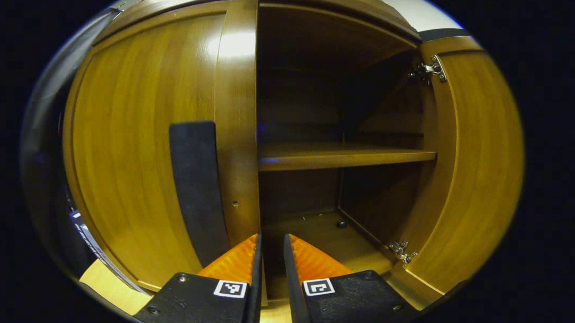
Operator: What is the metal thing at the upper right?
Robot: A door hinge
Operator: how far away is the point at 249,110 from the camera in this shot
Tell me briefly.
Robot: I'd estimate 11.5 cm.
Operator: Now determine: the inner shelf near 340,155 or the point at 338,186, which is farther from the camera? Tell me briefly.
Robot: The point at 338,186 lies farther out.
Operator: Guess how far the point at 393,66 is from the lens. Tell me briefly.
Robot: Around 22.9 cm.
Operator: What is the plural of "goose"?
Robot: Geese
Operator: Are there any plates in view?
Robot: No, there are no plates in view.
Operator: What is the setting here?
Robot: The gripper is in front of a wooden cabinet with one door open.
